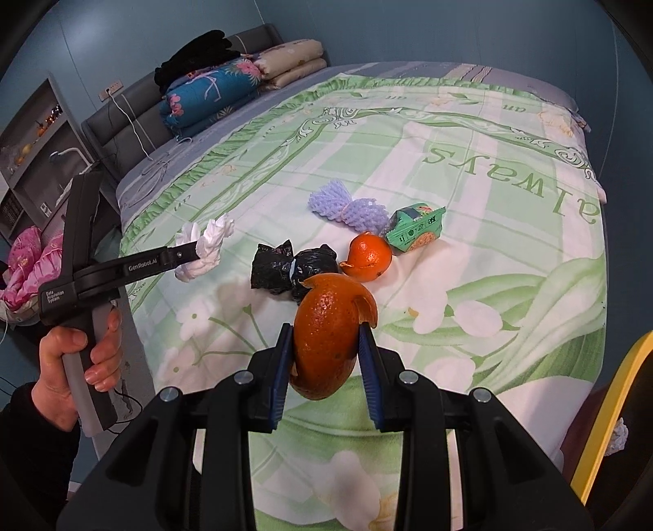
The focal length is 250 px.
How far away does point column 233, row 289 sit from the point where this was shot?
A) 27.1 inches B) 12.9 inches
B) 12.9 inches
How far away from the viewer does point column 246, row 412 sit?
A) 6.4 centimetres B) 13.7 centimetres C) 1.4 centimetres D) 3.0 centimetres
A) 6.4 centimetres
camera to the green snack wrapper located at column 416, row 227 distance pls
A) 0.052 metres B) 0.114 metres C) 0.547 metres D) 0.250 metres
D) 0.250 metres
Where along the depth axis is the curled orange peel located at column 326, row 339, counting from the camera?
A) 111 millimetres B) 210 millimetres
A) 111 millimetres
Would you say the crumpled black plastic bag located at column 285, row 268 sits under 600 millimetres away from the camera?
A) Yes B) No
A) Yes
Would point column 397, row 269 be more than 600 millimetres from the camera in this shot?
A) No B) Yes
A) No
